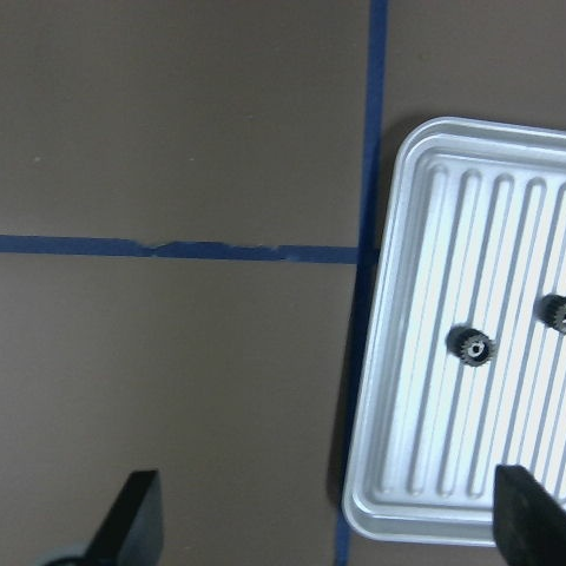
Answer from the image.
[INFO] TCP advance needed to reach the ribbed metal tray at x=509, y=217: 17.6 cm
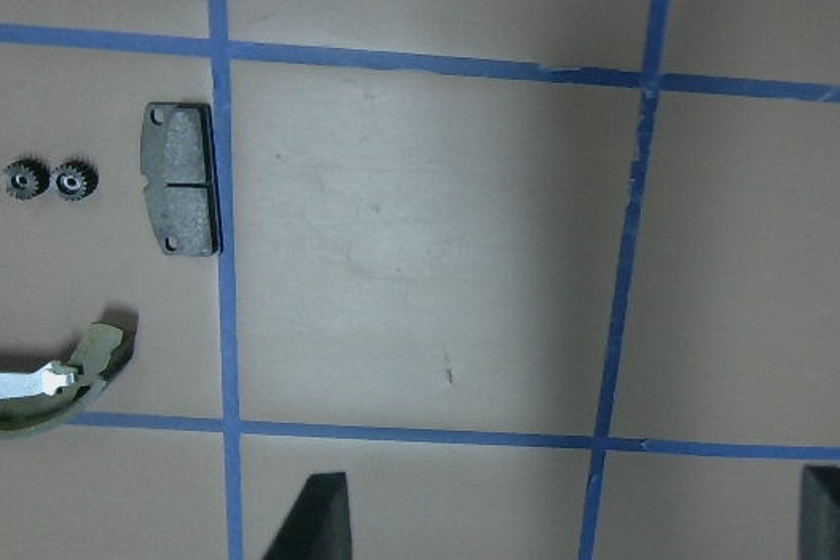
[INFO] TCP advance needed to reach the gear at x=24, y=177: 26.4 cm
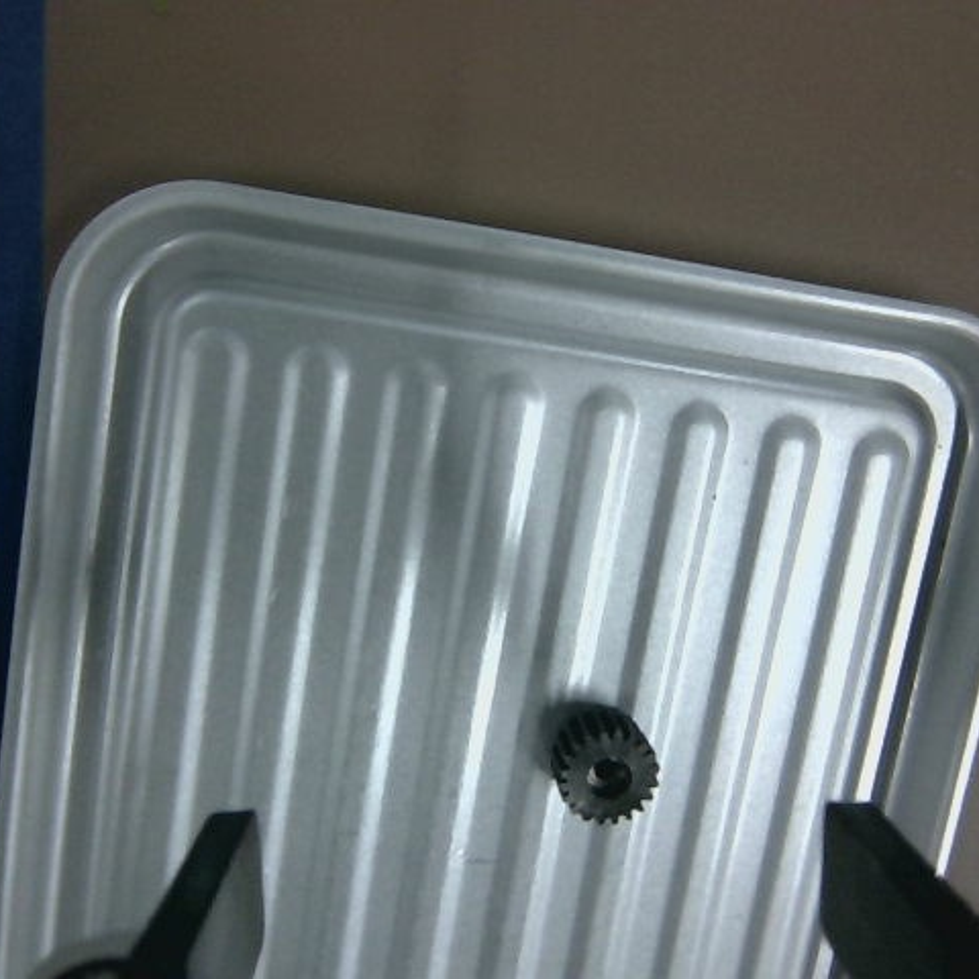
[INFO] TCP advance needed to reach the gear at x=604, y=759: 3.8 cm
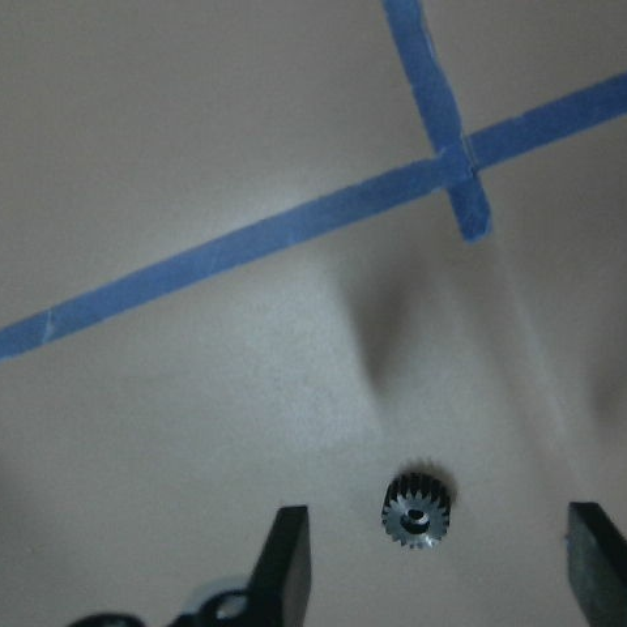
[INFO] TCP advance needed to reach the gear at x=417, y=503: 3.0 cm
